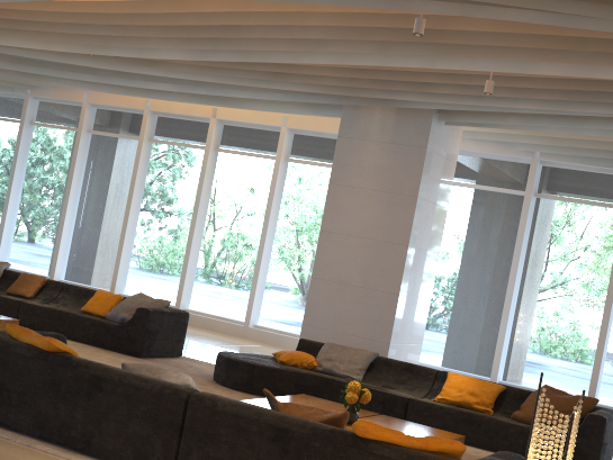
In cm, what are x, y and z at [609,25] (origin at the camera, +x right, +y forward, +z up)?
(217, 719, 146)

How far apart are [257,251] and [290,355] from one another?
591 centimetres

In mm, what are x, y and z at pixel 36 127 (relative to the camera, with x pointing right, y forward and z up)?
(-5082, 18760, 1926)

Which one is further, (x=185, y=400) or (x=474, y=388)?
(x=474, y=388)

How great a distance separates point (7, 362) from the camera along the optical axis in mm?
6610

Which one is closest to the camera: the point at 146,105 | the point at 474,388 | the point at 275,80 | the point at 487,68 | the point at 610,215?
the point at 487,68

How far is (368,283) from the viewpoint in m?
12.7

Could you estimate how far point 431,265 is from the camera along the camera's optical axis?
13.4 meters

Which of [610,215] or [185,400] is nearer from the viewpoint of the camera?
[185,400]

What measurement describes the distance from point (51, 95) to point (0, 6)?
6.07 metres

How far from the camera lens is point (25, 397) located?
256 inches

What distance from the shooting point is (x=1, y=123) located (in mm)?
19144

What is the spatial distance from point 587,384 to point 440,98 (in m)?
5.11

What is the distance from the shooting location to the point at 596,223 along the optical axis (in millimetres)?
14151

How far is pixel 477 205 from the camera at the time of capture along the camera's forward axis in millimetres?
14927

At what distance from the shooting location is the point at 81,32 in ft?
40.0

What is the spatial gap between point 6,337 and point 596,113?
6.52 meters

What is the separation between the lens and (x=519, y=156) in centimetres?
1455

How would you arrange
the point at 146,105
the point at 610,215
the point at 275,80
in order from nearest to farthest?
the point at 275,80 < the point at 610,215 < the point at 146,105

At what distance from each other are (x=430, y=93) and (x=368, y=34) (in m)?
1.98

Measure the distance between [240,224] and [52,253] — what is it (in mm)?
3966

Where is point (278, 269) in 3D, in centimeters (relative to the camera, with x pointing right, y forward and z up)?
(-46, 1625, -64)

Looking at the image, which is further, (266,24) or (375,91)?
(375,91)
